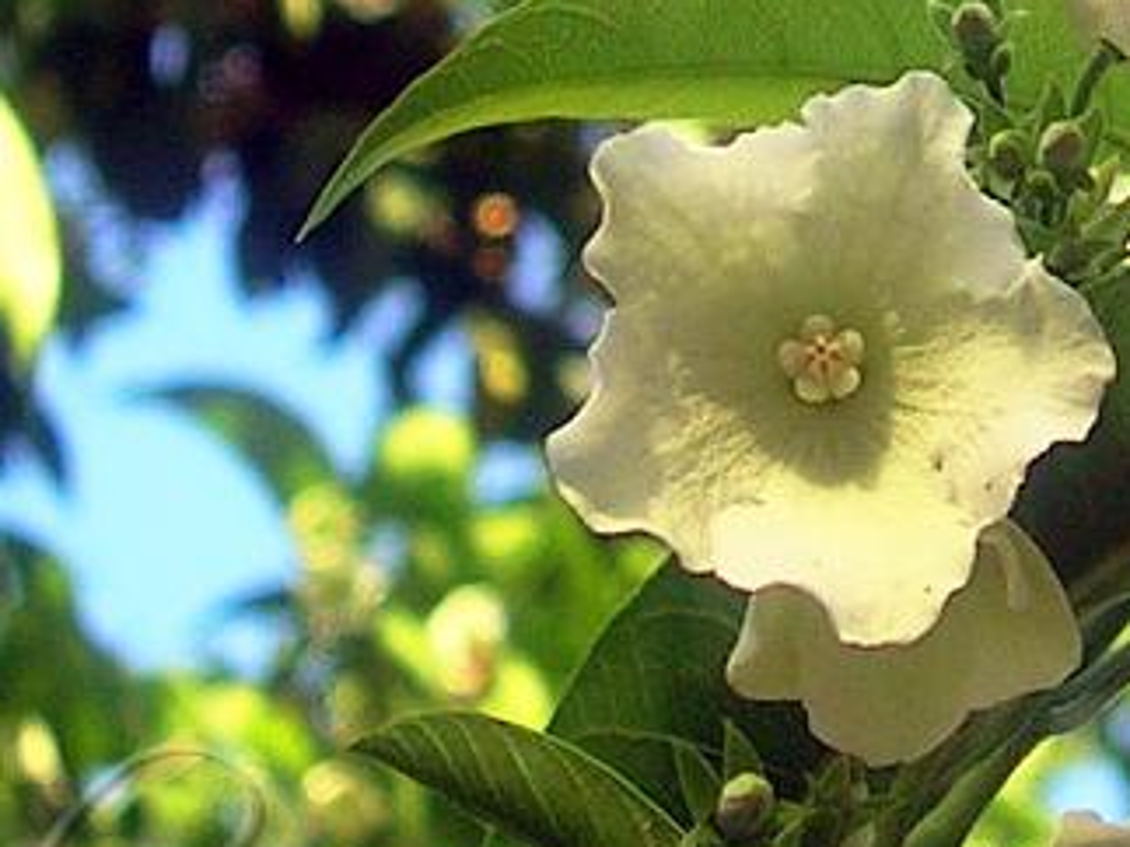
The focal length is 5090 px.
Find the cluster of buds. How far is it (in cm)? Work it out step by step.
Position in the image: (1040, 145)
Endpoints: (963, 5), (1107, 271)
Size in pixels = sqrt((1107 - 963)^2 + (271 - 5)^2) = 302 px
Real size ≈ 2.5 cm
Distance = focal length * real size / size in pixels = 5090 * 2.5 / 302 = 42.1 cm
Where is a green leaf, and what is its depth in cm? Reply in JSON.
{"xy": [739, 33], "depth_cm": 48.1}
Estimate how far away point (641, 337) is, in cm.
42.1
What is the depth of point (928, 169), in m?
0.416
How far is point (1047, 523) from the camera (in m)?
0.426
